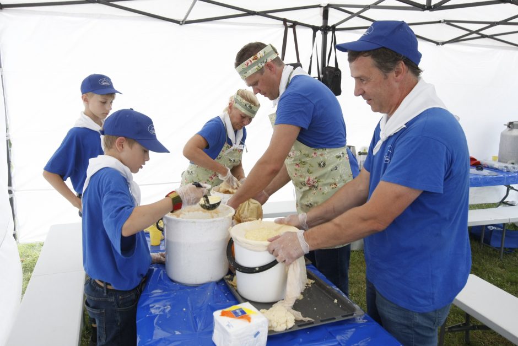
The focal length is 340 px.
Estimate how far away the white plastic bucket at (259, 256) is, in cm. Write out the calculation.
Opposite edges: (263, 220), (263, 302)
Actual size ≈ 36.4 cm
Apparent size = 302 − 220 = 82 px
Distance = focal length × actual size / apparent size = 340 × 36.4 / 82 = 150.9 cm
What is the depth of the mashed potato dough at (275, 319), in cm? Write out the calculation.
Opposite edges: (274, 304), (286, 330)
Actual size ≈ 11.3 cm
Apparent size = √((286 − 274)² + (330 − 304)²) = 29 px
Distance = focal length × actual size / apparent size = 340 × 11.3 / 29 = 132.5 cm
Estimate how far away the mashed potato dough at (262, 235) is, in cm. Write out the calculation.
Opposite edges: (245, 234), (279, 234)
Actual size ≈ 16.2 cm
Apparent size = 279 − 245 = 34 px
Distance = focal length × actual size / apparent size = 340 × 16.2 / 34 = 162.0 cm
